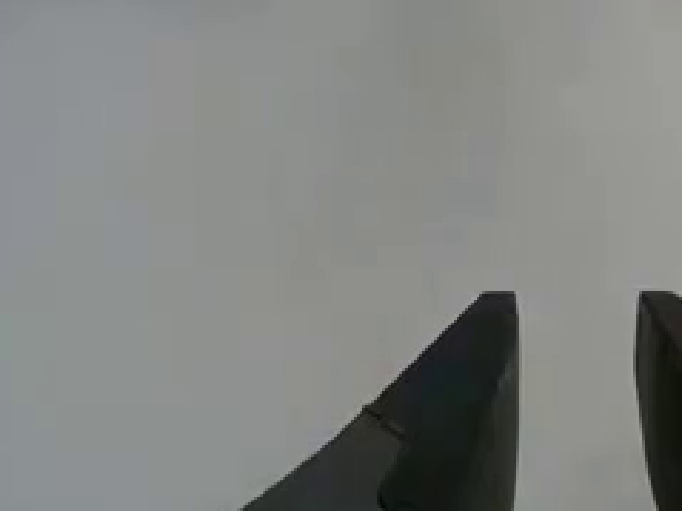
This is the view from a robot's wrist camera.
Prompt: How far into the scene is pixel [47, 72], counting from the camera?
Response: 39.9 cm

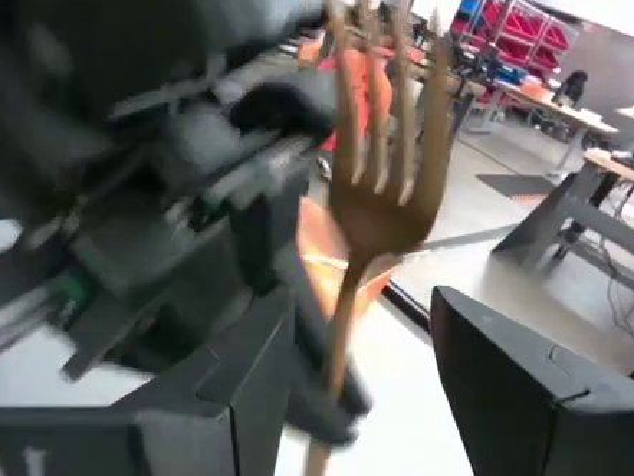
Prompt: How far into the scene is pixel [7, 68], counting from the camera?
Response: 10.4 cm

